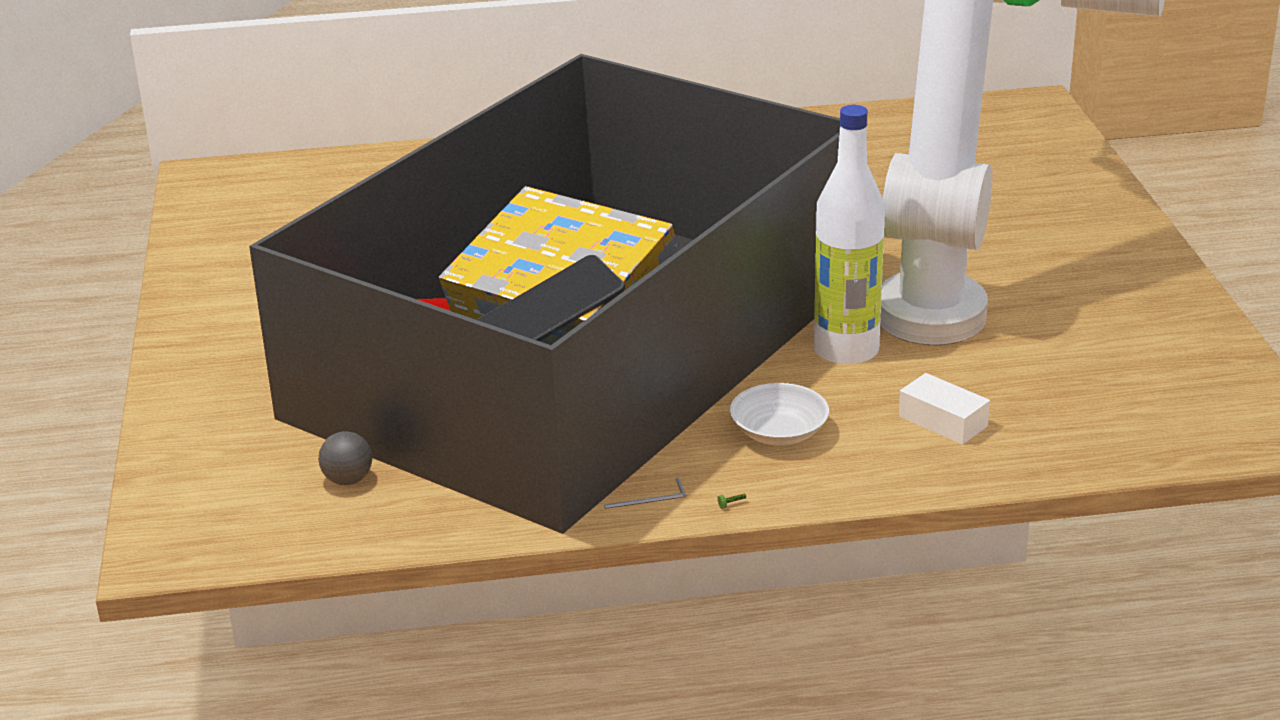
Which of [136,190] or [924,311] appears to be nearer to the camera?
[924,311]

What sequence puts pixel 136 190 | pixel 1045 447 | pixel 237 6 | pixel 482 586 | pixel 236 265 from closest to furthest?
pixel 1045 447 < pixel 236 265 < pixel 482 586 < pixel 136 190 < pixel 237 6

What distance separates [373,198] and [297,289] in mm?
199

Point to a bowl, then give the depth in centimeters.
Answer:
(779, 413), 220.9 centimeters

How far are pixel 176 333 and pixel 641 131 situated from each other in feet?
2.06

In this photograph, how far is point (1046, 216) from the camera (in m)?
2.60

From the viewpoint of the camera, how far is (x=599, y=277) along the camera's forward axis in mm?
2100

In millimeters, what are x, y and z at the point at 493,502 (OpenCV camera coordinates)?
(-152, 148, 2080)

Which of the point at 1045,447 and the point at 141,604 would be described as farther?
the point at 1045,447

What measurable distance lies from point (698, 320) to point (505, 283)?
0.691 feet

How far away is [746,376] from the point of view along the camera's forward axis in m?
2.28

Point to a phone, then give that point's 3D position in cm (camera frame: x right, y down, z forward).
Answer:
(558,300), at (-8.5, -6.2, 209.0)

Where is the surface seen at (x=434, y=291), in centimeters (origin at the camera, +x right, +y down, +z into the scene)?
(-24.7, -8.2, 240.9)

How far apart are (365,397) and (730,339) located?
0.41m

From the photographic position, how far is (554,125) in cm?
252.2

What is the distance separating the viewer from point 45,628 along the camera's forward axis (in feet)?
10.91

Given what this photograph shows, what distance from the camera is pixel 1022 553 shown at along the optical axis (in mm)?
3401

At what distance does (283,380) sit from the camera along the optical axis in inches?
86.34

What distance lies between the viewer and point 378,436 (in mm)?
2141
